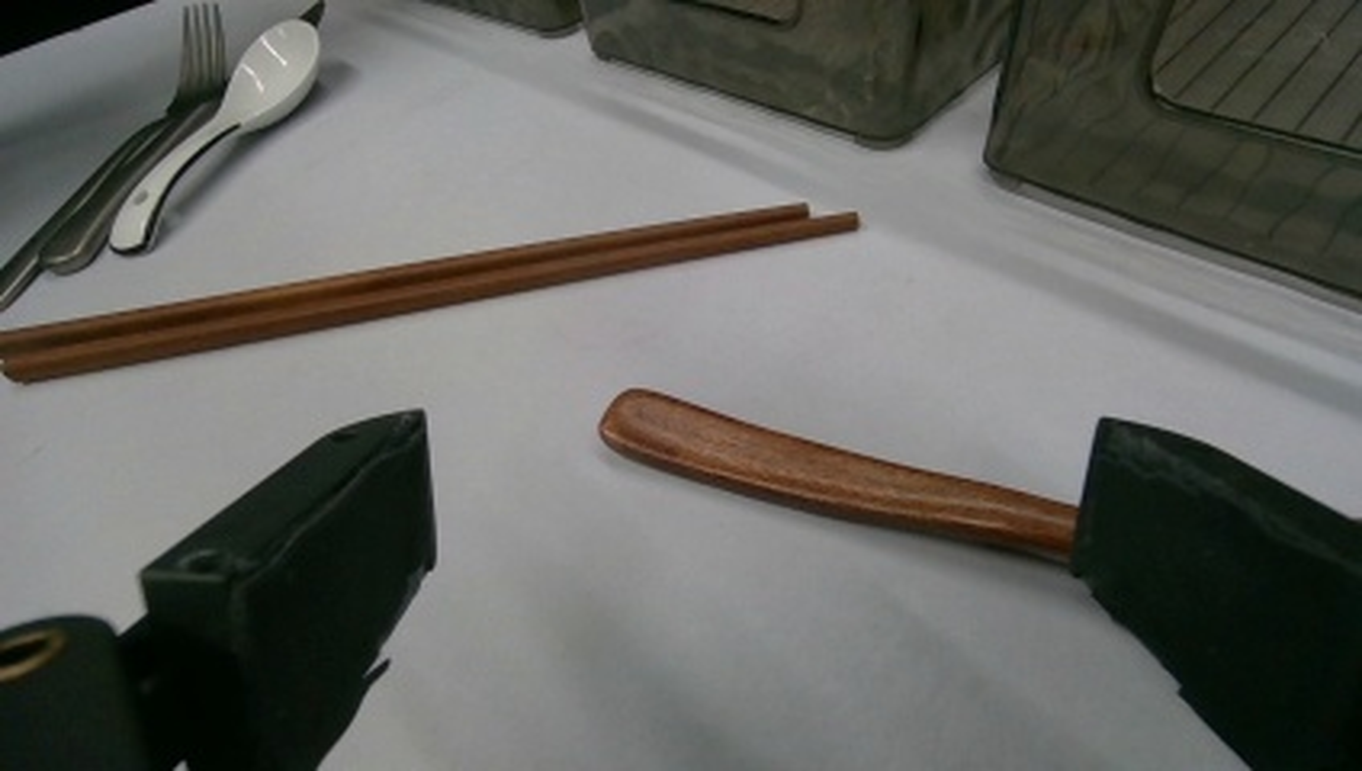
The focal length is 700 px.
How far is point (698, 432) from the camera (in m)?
0.149
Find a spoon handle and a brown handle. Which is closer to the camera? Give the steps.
Spoon handle: pixel (139, 216), depth ≈ 24.5 cm
Brown handle: pixel (701, 444), depth ≈ 14.7 cm
Depths: 14.7 < 24.5
Answer: brown handle
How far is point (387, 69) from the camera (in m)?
0.319
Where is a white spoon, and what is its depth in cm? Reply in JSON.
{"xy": [277, 72], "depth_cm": 30.2}
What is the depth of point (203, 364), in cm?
20.0
